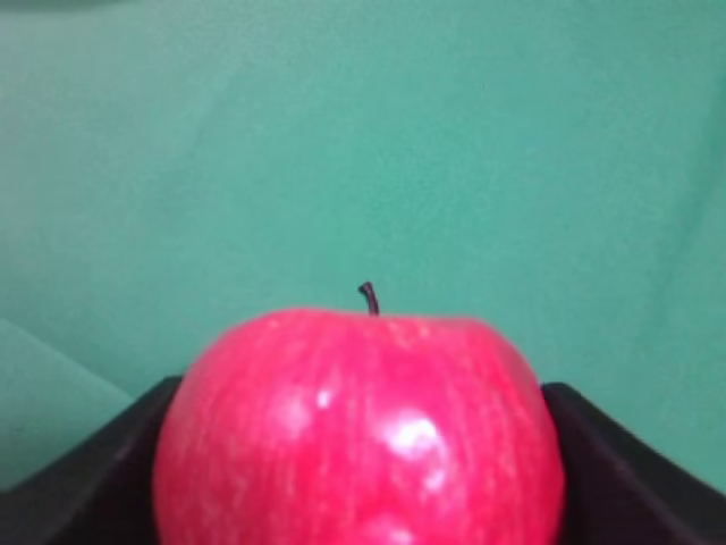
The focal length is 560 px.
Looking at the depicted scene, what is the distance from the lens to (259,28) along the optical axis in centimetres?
17.1

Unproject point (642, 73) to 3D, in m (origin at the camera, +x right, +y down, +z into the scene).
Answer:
(0.081, -0.055, 0.163)

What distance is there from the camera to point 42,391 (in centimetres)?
15.6

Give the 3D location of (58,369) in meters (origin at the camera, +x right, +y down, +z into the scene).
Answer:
(-0.084, 0.029, 0.157)

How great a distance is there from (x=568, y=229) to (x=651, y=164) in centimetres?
3.0

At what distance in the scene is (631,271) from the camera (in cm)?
15.4

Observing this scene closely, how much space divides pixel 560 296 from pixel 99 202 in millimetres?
134

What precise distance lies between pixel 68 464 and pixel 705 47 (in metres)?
0.189

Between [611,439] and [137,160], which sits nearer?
[611,439]

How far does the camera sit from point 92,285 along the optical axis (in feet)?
0.525

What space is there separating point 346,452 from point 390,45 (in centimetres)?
12.9

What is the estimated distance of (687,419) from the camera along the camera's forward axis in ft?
0.482

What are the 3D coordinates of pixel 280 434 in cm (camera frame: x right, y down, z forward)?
(-1.1, 2.4, 7.9)

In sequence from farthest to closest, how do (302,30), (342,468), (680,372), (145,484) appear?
1. (302,30)
2. (680,372)
3. (145,484)
4. (342,468)

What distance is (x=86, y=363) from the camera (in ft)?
0.513

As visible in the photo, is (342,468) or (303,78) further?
(303,78)

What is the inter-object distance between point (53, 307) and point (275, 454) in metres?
0.111

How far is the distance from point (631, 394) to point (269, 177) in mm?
115

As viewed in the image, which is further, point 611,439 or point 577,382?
point 577,382

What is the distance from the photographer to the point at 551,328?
152mm

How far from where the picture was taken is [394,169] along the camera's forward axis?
0.531 ft

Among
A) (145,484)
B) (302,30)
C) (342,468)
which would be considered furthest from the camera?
(302,30)

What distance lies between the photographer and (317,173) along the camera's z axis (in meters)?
0.163
